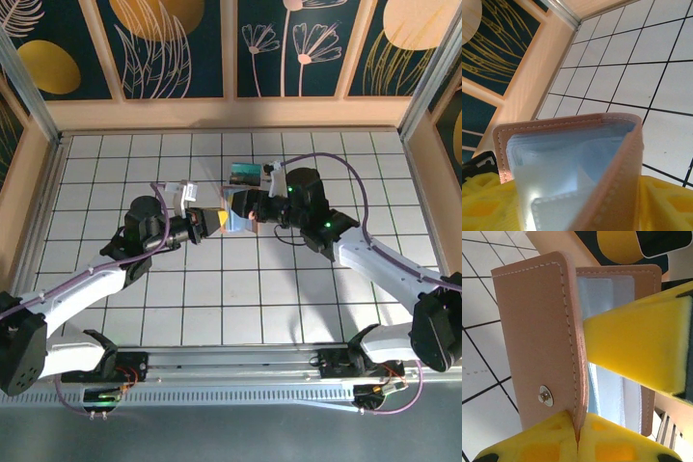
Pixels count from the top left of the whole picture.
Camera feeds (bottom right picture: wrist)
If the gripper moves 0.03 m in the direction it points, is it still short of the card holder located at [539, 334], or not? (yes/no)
no
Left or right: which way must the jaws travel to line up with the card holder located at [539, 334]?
left
